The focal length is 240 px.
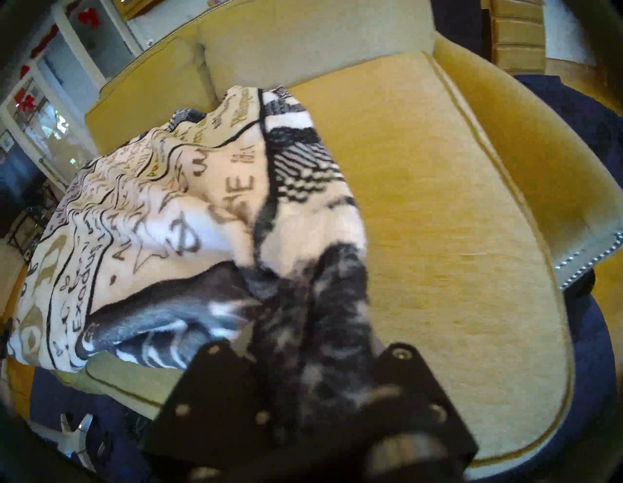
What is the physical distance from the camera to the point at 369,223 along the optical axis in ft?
0.66

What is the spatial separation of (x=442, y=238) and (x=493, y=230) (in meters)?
0.04

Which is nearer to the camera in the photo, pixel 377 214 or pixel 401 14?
pixel 377 214

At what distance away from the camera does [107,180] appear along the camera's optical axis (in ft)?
1.49

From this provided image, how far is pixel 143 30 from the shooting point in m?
1.68

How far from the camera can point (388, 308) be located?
0.16 metres

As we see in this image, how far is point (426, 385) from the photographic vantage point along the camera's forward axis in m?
0.07

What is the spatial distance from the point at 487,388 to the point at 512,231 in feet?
0.38

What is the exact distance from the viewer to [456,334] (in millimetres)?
135

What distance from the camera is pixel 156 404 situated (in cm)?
20.2

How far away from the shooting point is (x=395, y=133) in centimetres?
26.1

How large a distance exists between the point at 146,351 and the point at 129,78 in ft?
3.12

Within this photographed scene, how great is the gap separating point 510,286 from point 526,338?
36 millimetres

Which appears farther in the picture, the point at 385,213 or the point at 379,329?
the point at 385,213

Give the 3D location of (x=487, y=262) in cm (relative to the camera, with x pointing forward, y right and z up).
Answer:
(15.3, 12.8, -1.7)

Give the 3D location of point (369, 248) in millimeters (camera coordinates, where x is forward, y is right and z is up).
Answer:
(189, 50, -8)

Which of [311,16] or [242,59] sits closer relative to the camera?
[311,16]

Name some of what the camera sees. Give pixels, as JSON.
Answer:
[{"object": "bunched dark cloth", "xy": [319, 304]}, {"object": "blanket", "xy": [168, 218]}]
